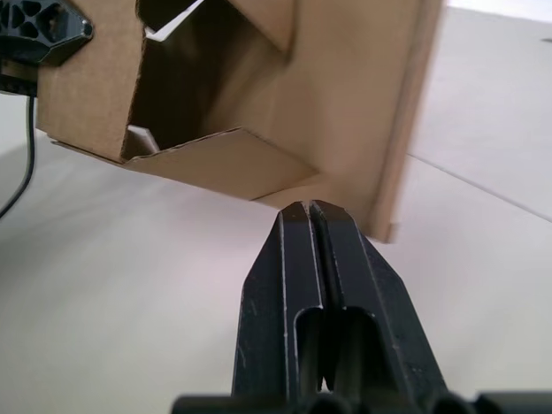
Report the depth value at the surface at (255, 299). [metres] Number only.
0.063
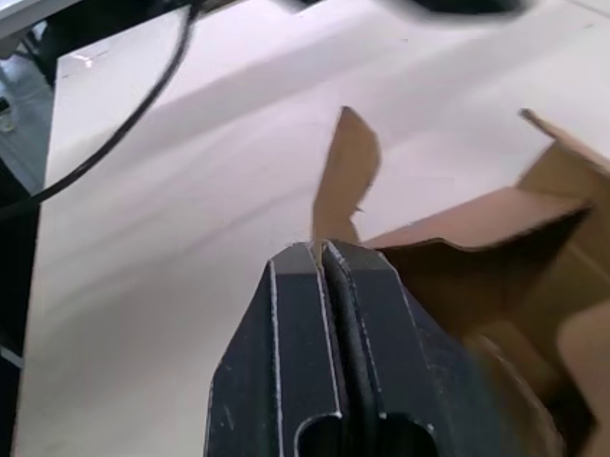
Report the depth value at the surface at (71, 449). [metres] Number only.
0.231
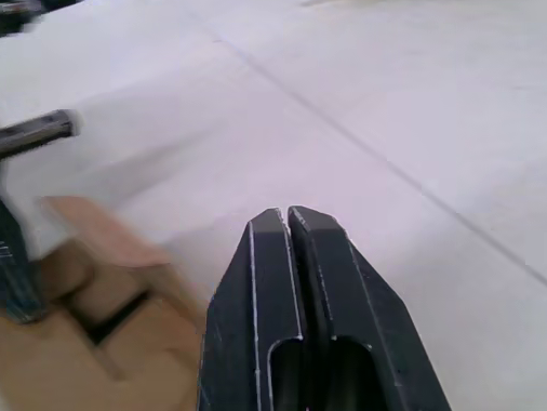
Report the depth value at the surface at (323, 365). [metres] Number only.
0.063
